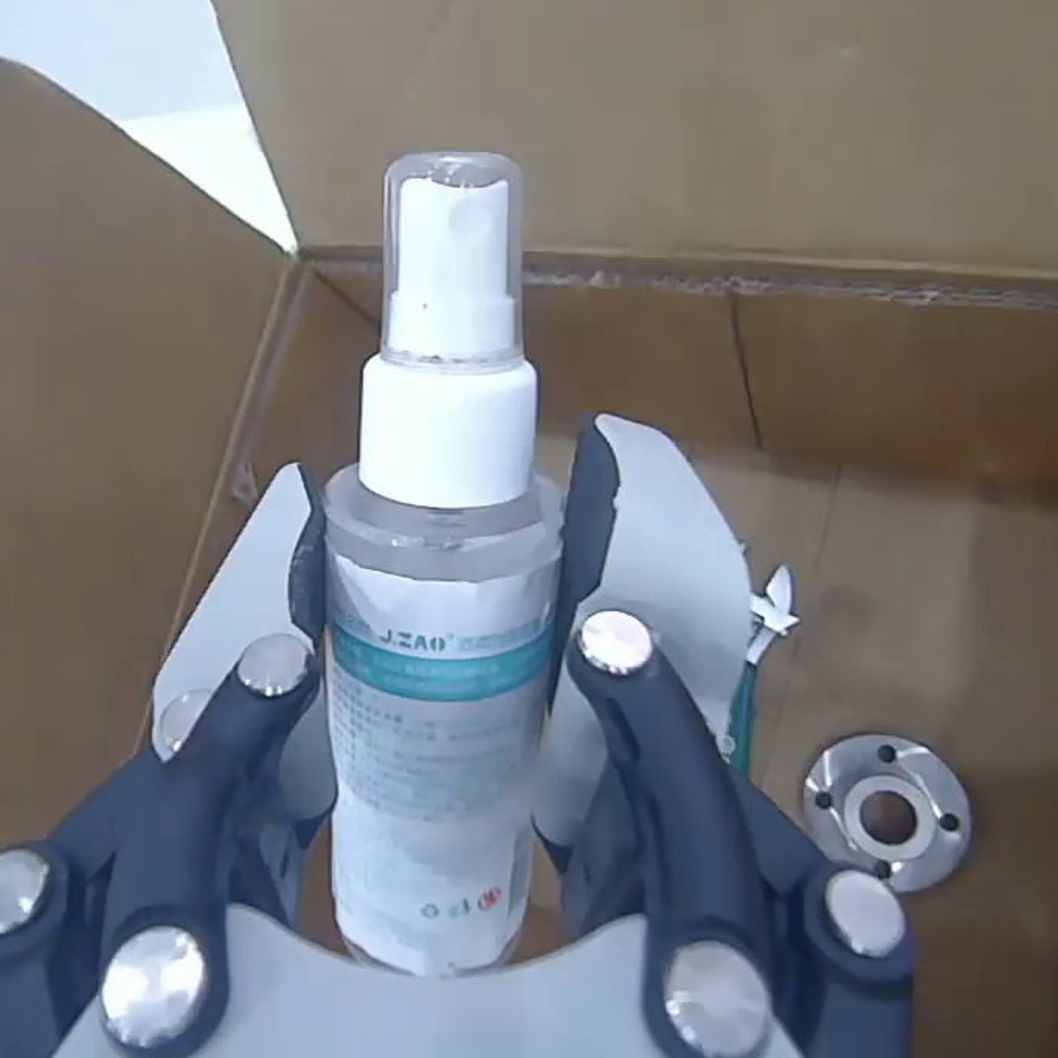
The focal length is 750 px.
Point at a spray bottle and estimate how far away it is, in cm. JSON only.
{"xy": [442, 520], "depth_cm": 10.6}
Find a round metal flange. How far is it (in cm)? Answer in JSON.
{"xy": [885, 804], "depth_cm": 26.8}
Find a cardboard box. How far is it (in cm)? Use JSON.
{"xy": [981, 104], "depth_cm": 14.5}
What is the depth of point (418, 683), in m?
0.11
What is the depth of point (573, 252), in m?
0.22
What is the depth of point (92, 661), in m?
0.23
